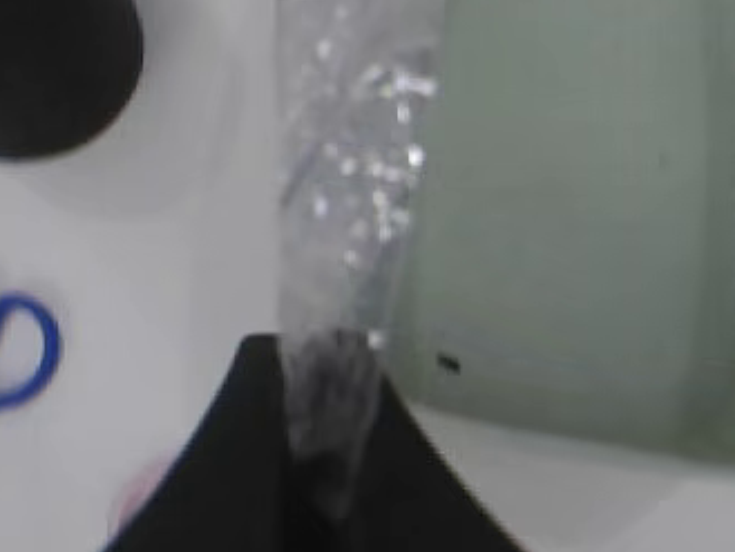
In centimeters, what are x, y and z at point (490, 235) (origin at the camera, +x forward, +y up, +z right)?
(35.9, 1.3, 4.0)

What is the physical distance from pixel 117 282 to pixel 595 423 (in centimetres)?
15.6

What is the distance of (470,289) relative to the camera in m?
0.355

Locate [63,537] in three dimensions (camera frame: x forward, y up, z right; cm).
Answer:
(34.0, -7.8, -9.2)

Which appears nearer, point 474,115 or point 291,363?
point 291,363

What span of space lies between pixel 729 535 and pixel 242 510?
0.938ft

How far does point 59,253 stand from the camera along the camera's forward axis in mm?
359

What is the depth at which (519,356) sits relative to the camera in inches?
13.78

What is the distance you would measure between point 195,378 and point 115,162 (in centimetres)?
7.9

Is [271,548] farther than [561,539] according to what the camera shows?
No

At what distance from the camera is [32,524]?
1.119 feet

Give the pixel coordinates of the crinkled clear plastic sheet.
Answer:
[347,23]

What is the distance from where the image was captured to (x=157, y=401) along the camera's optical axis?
34.9 centimetres

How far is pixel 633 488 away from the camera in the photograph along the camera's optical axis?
344mm

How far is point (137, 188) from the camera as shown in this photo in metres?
0.364

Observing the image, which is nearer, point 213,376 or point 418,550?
point 418,550

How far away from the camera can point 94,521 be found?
13.43 inches

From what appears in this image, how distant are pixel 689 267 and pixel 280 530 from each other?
0.290 meters
